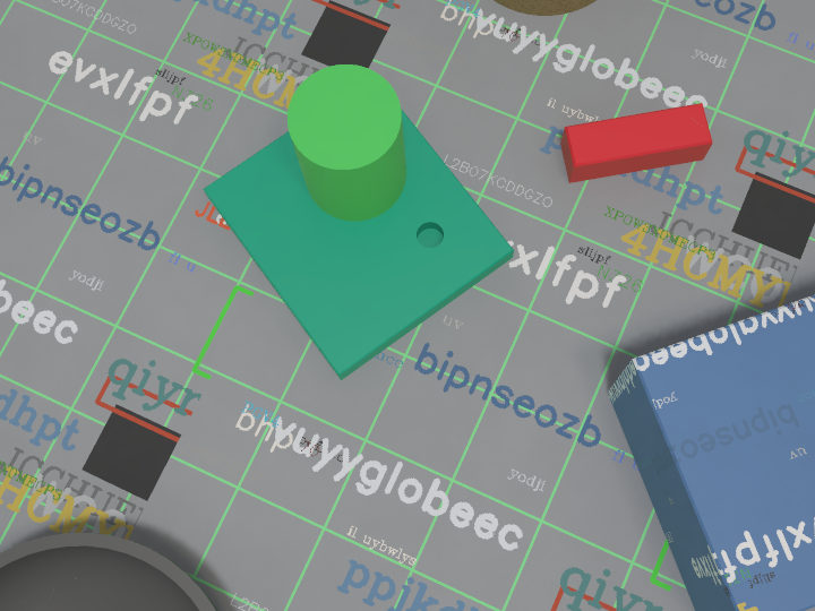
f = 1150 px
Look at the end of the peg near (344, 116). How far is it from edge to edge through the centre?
39 mm.
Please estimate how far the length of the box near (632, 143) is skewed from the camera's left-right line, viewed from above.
10 deg.
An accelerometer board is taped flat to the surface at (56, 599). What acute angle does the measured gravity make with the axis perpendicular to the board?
34 deg.
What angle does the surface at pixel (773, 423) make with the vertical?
90 deg.
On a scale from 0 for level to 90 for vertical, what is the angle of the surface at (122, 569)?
49 deg.
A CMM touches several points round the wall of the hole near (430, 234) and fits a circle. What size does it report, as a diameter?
10 mm.
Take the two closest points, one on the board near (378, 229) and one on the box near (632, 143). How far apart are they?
36 mm.
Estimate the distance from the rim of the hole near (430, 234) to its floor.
7 mm.
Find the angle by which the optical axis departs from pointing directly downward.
15 deg.
